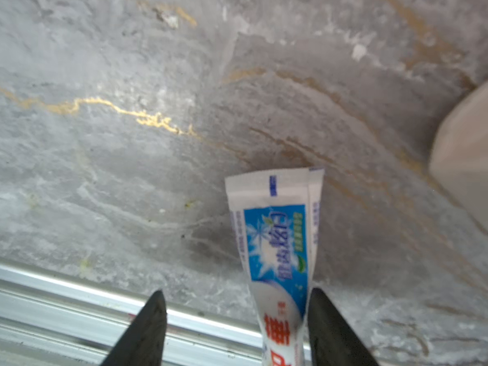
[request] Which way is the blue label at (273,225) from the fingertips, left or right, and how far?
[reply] right: 9 mm
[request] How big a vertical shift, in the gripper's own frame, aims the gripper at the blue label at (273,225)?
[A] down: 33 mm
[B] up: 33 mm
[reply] B
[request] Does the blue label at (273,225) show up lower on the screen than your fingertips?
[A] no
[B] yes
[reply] A
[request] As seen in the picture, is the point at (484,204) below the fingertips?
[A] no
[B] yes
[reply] A
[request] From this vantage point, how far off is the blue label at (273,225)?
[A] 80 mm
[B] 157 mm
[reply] A
